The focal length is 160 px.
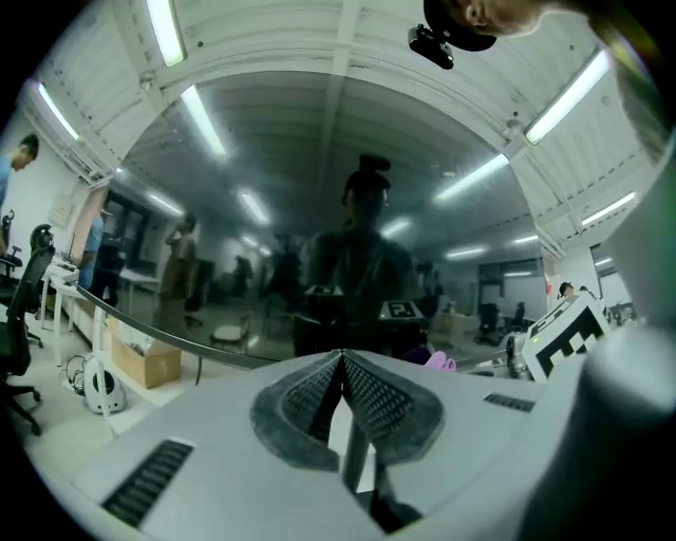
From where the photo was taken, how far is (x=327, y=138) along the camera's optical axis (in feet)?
4.17

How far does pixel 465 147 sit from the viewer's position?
1.02 m

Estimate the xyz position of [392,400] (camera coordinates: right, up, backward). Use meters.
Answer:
(0.025, -0.060, -0.060)

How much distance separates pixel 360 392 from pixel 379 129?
67.91 inches

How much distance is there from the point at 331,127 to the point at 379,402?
1.76 meters

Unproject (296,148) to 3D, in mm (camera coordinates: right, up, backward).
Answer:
(-478, 1424, -1519)

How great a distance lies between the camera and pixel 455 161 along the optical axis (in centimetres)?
116.9

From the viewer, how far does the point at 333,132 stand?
3.914 ft

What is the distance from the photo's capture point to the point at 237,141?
4.634ft

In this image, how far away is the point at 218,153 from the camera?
133.6 centimetres

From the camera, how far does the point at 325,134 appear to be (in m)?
1.27

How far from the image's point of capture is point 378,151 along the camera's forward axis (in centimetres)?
129.0

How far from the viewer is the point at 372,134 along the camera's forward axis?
1158 mm

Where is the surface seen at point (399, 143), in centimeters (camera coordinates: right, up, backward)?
(56.9, 119.6, -117.3)
